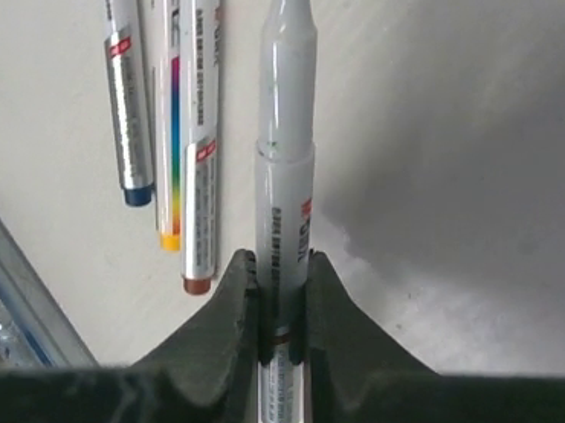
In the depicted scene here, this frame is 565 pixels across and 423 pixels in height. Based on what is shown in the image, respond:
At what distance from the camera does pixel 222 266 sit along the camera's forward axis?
19.0 centimetres

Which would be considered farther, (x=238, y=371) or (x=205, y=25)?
(x=205, y=25)

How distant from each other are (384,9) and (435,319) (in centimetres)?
7.3

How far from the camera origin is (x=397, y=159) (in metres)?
0.134

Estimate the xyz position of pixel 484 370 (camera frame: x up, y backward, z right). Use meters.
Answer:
(-0.037, -0.140, 0.048)

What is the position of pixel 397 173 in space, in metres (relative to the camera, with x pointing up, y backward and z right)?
(0.009, -0.135, 0.026)

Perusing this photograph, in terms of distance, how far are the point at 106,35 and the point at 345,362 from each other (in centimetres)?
12.8

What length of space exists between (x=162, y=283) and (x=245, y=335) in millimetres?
128

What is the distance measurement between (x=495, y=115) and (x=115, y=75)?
0.360 feet

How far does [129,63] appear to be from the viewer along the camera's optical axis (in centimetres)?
17.1

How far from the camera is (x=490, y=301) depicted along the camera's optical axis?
0.132 metres

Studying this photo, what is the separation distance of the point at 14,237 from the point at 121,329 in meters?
0.081

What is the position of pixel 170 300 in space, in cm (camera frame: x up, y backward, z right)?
(-3.2, -21.8, -4.1)

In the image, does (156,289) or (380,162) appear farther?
(156,289)

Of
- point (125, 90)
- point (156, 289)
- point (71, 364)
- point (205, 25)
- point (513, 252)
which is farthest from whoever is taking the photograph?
point (71, 364)

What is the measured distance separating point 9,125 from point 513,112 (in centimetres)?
20.9

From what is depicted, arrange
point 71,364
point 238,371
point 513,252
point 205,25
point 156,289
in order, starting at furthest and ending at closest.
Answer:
point 71,364 > point 156,289 > point 205,25 > point 513,252 > point 238,371

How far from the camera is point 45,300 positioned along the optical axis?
29.8cm

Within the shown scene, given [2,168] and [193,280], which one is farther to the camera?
[2,168]

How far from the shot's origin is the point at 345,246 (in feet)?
0.504

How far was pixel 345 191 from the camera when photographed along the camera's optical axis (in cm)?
14.7

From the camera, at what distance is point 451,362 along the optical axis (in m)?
0.146

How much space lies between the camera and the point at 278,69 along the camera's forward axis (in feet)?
0.297
